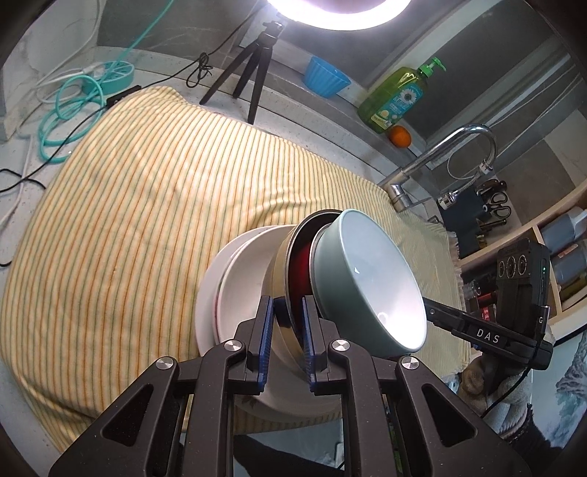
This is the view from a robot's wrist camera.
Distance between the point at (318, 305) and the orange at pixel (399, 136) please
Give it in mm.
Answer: ~613 mm
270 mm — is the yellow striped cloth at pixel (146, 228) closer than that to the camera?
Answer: Yes
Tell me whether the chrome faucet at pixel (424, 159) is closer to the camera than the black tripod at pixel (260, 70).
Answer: No
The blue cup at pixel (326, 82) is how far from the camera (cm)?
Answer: ~40.1 cm
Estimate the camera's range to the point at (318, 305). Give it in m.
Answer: ~0.117 m
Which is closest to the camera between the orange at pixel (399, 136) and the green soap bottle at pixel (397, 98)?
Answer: The green soap bottle
